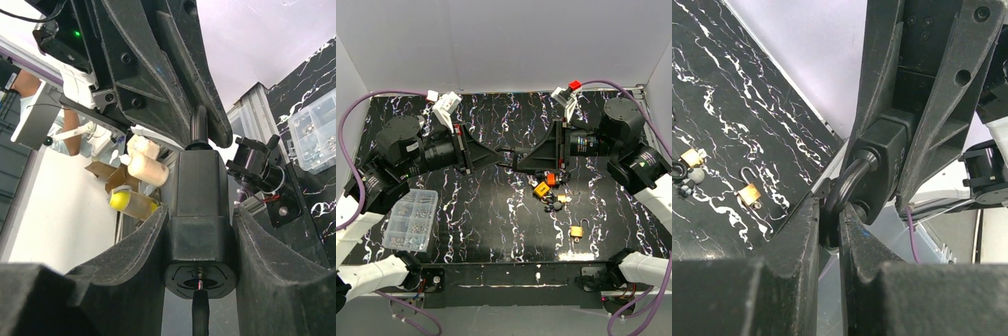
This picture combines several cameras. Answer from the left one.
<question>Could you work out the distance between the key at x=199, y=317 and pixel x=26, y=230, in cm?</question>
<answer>243.9</answer>
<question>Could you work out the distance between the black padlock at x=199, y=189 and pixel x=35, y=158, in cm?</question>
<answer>277.8</answer>
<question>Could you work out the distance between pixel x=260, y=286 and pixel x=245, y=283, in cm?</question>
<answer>2.8</answer>
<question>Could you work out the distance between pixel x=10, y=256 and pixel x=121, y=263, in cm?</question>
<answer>235.5</answer>
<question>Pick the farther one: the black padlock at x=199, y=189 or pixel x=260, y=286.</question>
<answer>black padlock at x=199, y=189</answer>
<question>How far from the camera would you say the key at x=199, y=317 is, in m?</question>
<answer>0.103</answer>
